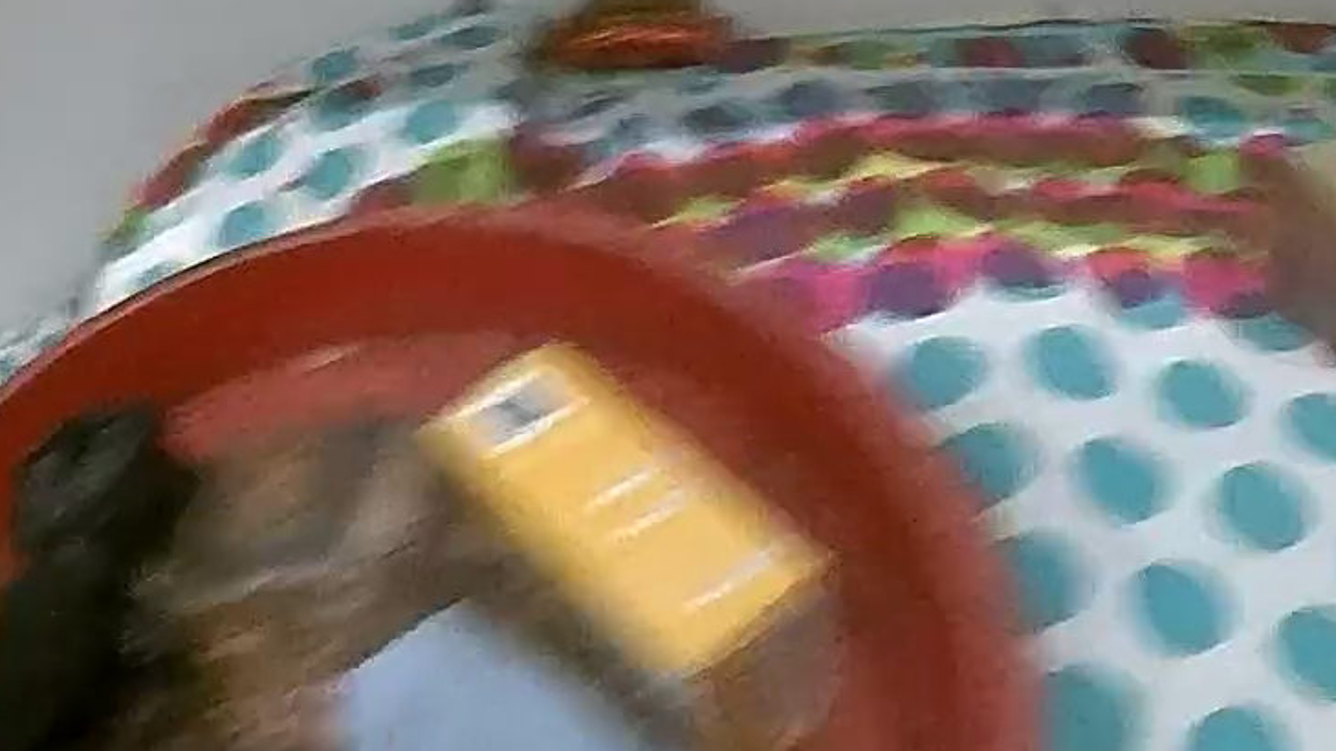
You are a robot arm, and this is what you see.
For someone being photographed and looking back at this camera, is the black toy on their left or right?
Right
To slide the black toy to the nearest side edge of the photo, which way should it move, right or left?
Left
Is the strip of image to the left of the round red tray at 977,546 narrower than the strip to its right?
No
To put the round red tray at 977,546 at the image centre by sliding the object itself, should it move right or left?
Left
